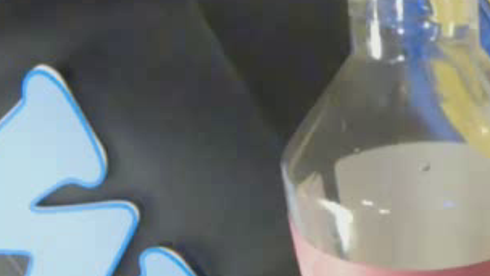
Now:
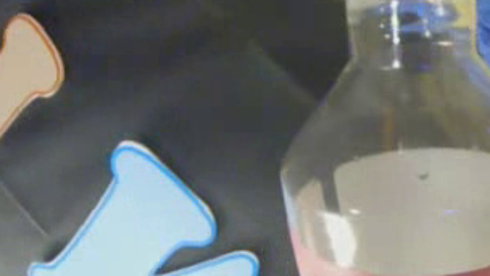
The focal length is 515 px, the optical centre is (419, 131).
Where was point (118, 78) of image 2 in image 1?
[55, 2]
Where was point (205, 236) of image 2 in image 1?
[94, 177]
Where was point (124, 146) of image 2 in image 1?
[41, 69]
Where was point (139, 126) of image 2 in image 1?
[60, 54]
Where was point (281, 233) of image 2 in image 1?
[162, 194]
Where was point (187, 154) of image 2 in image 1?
[99, 92]
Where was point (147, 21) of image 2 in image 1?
out of view
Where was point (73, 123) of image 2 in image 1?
out of view
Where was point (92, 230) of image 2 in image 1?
out of view
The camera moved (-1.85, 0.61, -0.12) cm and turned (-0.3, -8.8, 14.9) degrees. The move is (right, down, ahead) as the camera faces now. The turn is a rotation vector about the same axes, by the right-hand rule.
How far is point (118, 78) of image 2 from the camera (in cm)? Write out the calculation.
In image 1: (55, 2)
Lens distortion: too large to triangulate
Depth: about 54.8 cm
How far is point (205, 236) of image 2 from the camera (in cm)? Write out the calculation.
In image 1: (94, 177)
Lens distortion: too large to triangulate
Depth: about 56.2 cm
